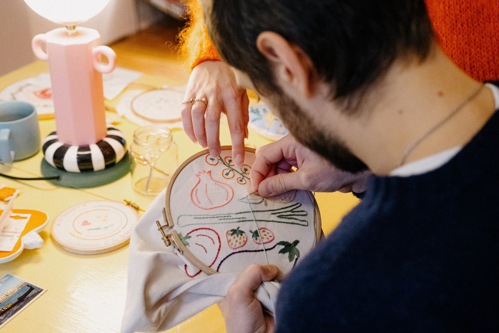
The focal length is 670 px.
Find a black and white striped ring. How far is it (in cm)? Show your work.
Position in the image: (86, 152)
Endpoints: (45, 156), (126, 148)
Size in the image = √((126 - 45)² + (156 - 148)²) = 81 px
Real size ≈ 12.8 cm
Depth = focal length × real size / size in the image = 670 × 12.8 / 81 = 105.9 cm
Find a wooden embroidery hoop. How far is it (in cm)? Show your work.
Position in the image: (175, 235)
Endpoints: (155, 222), (317, 208)
Size in the image = √((317 - 155)² + (222 - 208)²) = 163 px
Real size ≈ 19.4 cm
Depth = focal length × real size / size in the image = 670 × 19.4 / 163 = 79.7 cm
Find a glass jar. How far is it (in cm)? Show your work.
Position in the image: (152, 159)
Endpoints: (148, 194), (156, 125)
Size in the image = √((156 - 148)² + (194 - 125)²) = 69 px
Real size ≈ 11.0 cm
Depth = focal length × real size / size in the image = 670 × 11.0 / 69 = 106.8 cm
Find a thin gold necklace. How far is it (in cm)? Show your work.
Position in the image: (439, 125)
Endpoints: (399, 165), (483, 85)
Size in the image = √((483 - 399)² + (165 - 85)²) = 116 px
Real size ≈ 11.3 cm
Depth = focal length × real size / size in the image = 670 × 11.3 / 116 = 65.3 cm
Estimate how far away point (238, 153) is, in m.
0.881
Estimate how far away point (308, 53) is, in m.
0.647
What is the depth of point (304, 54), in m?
0.650
